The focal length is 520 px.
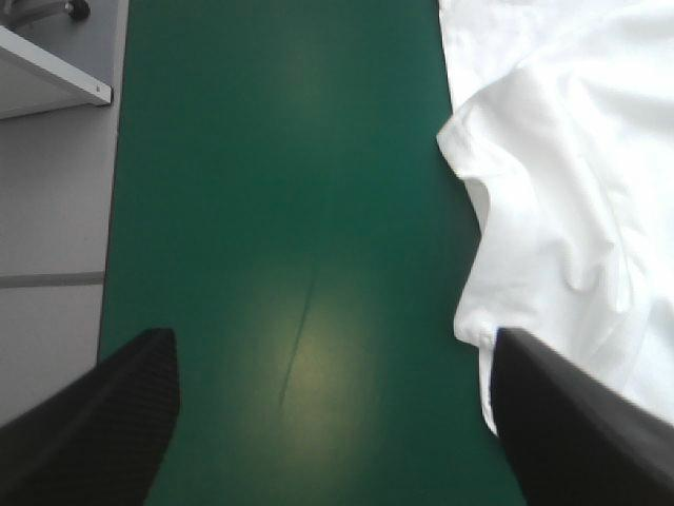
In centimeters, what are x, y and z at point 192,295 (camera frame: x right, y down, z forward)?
(-10.2, 5.0, 37.6)

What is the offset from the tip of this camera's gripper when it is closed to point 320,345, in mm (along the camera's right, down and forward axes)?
(-10, 46, 222)

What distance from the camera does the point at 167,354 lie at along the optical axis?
112mm

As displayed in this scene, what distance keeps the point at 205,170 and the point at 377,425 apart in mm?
219

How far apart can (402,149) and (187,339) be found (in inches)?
7.92

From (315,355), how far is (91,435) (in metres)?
0.267

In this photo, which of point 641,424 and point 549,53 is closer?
point 641,424

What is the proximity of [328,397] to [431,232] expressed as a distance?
4.92 inches

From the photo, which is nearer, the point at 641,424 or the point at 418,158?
the point at 641,424

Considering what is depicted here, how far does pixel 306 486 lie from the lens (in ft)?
1.077

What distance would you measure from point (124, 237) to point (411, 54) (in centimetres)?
25.4

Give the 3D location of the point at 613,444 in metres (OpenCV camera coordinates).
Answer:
(0.039, 0.030, 0.073)

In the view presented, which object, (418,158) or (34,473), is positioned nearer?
(34,473)

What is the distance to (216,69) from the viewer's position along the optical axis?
1.348ft

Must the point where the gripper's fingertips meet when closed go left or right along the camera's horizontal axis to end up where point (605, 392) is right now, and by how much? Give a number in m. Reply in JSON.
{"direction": "right", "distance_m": 0.044}

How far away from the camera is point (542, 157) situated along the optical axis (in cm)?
32.4

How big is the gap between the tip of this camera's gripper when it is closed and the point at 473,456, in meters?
0.223

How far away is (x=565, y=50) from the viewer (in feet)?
1.093

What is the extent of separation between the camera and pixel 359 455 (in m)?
0.322

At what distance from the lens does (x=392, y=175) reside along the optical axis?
1.147 feet

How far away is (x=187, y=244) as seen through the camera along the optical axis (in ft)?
1.267

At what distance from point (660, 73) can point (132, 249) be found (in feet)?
1.233

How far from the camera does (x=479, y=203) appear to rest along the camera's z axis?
32.3 cm

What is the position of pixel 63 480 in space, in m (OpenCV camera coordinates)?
(-0.037, 0.035, 0.073)

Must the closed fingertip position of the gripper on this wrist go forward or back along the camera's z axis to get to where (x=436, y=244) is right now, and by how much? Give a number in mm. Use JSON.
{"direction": "forward", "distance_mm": 212}
